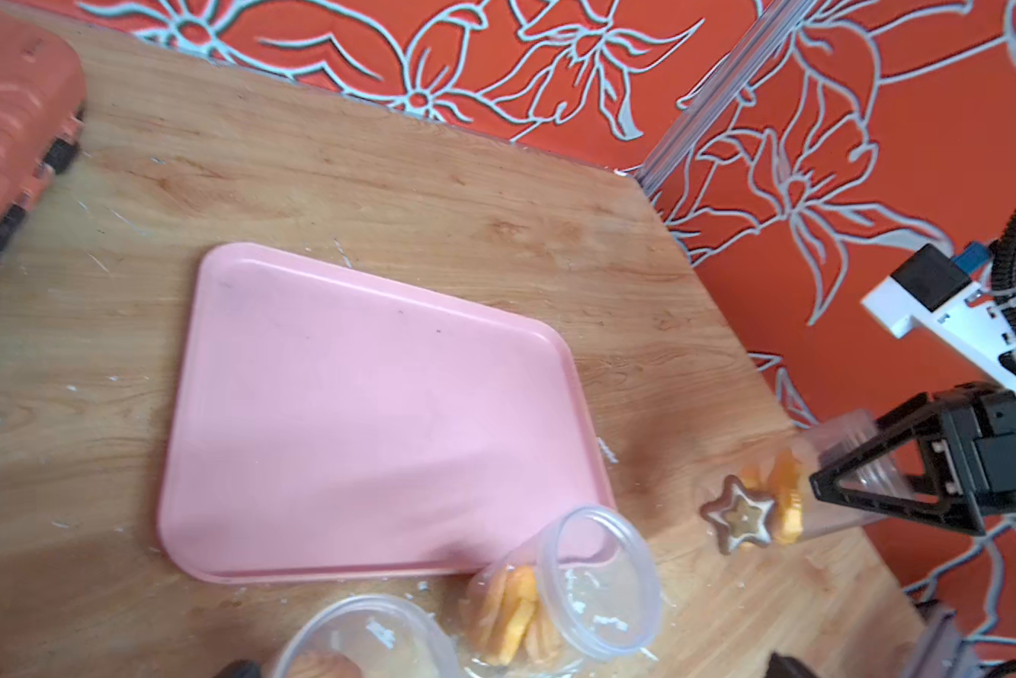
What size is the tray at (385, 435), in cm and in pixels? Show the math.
True size ≈ 31.6 cm
Edges: (176, 403), (605, 475)
Size in pixels = √((605 - 176)² + (475 - 403)²) = 435 px
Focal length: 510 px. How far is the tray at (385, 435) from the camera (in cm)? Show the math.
Distance = focal length × true size / size in pixels = 510 × 31.6 / 435 = 37.0 cm
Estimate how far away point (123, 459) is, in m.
0.26
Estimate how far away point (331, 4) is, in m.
0.49
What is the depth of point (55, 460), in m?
0.25
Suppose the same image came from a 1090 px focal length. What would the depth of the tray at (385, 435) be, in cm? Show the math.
Distance = focal length × true size / size in pixels = 1090 × 31.6 / 435 = 79.2 cm
